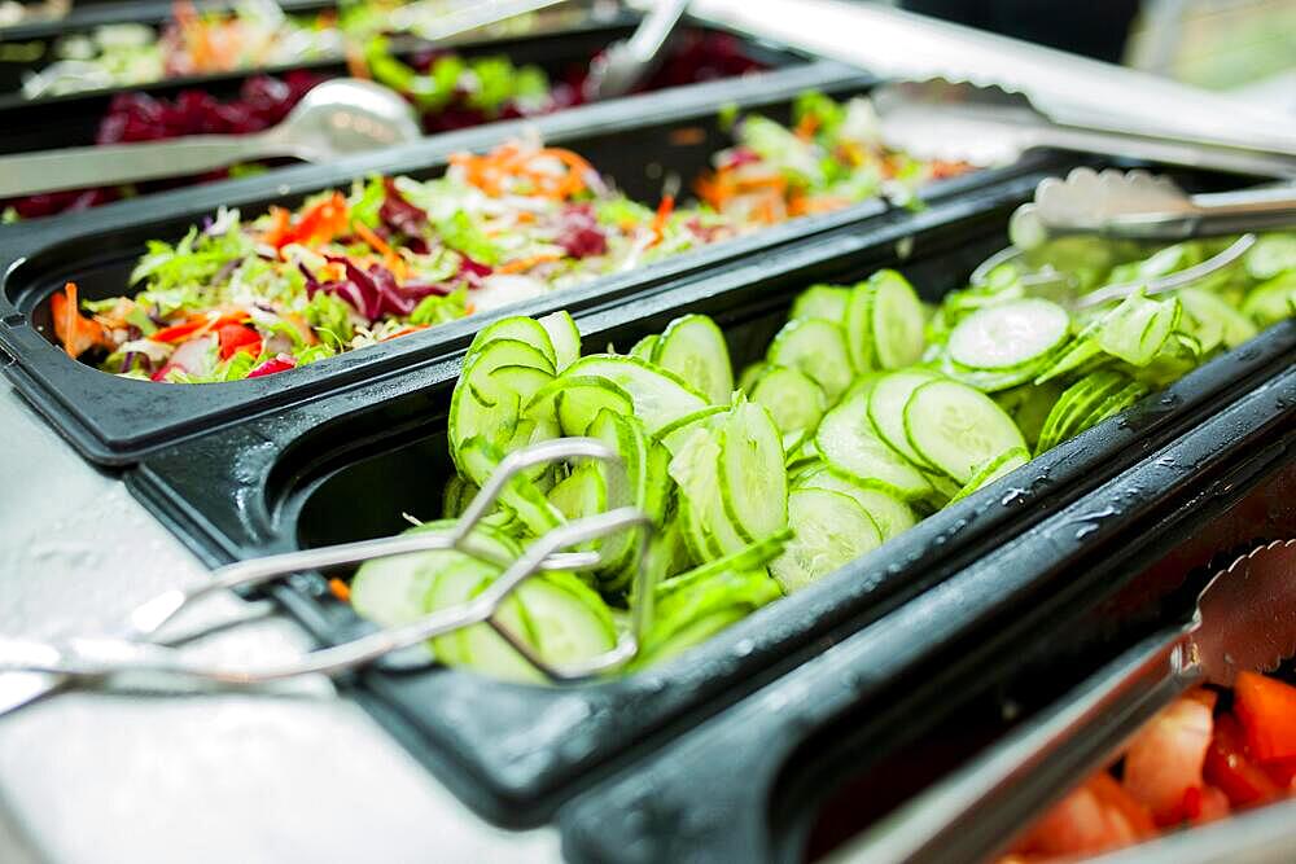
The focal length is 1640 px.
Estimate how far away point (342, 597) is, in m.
0.43
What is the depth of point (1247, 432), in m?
0.51
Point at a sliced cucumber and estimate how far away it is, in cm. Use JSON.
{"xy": [644, 387], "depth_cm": 49.9}
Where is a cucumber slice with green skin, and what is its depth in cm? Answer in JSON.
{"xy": [412, 578], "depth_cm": 42.8}
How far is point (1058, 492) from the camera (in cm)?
46.8
